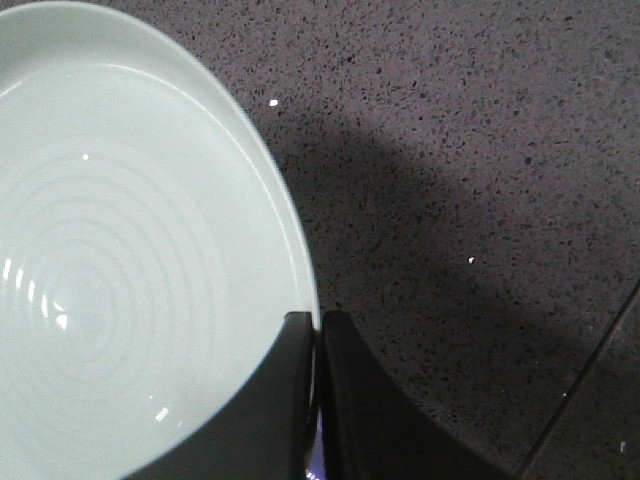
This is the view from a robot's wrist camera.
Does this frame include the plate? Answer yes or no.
yes

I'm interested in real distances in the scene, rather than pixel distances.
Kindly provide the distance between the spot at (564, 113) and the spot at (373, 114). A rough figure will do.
89 mm

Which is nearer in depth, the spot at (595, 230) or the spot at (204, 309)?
the spot at (204, 309)

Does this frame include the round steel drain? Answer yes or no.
no

